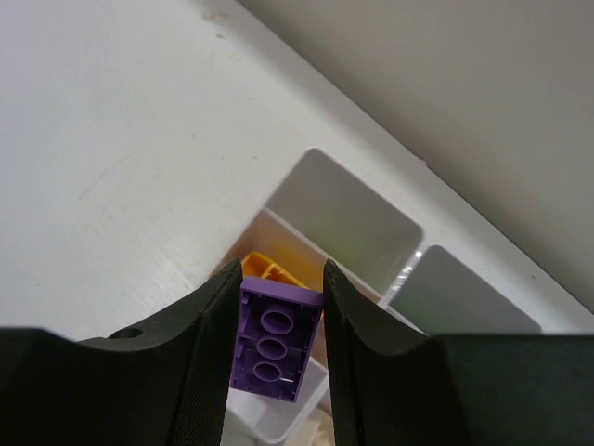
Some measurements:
[request] Order pixel <368, 50> and pixel <11, 309> by distance to the camera: which is closest?
[reply] pixel <11, 309>
[request] Please tell me the depth of the containers near <344, 214> as seen from the camera. In inches, please.
[reply] about 10.0 in
[request] When you look at this photo, can you tell me which of the two, pixel <90, 150> or the purple brick near <274, 339>, is positioned farther away from the camera that took it?
[reply] pixel <90, 150>
[request] Along the viewing direction, how far away is pixel <531, 239> in inches?
[reply] about 17.6 in
